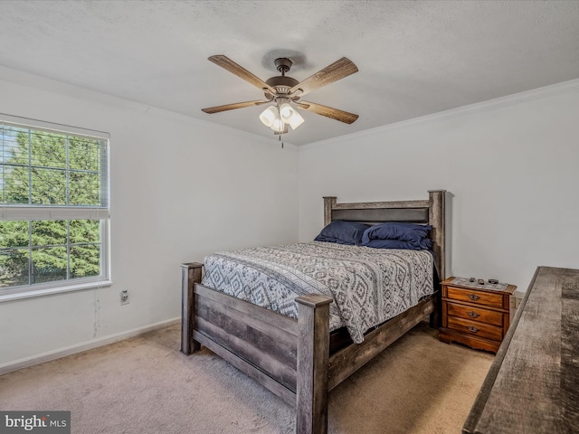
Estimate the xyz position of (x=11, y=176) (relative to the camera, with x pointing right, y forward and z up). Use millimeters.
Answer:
(-2306, 2381, 334)

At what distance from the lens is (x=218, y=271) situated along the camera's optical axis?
2467 mm

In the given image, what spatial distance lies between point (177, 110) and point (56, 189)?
1.43m

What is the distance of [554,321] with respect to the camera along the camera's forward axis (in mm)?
1079

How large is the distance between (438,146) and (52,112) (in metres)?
3.95

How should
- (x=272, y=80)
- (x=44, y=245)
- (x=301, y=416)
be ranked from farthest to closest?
(x=44, y=245) → (x=272, y=80) → (x=301, y=416)

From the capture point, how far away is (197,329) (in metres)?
2.57

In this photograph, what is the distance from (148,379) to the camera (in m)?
2.21

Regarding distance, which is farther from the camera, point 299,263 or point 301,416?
point 299,263

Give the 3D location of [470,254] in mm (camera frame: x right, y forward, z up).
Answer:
(1989, 3148, -412)

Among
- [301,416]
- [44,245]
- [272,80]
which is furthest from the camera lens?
[44,245]

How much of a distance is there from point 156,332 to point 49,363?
2.93ft

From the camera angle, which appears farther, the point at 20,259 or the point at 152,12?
the point at 20,259

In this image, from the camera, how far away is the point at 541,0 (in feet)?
5.18

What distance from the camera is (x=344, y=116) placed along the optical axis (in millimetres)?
2379

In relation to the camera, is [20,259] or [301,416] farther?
[20,259]

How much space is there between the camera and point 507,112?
291cm

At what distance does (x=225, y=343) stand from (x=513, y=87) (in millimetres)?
3403

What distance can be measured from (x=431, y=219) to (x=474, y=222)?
416 millimetres

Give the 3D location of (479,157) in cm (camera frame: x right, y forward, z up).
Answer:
(204, 309, 64)

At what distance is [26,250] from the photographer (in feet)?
8.09

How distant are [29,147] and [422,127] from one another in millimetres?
4021

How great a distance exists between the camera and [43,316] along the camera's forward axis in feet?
8.14
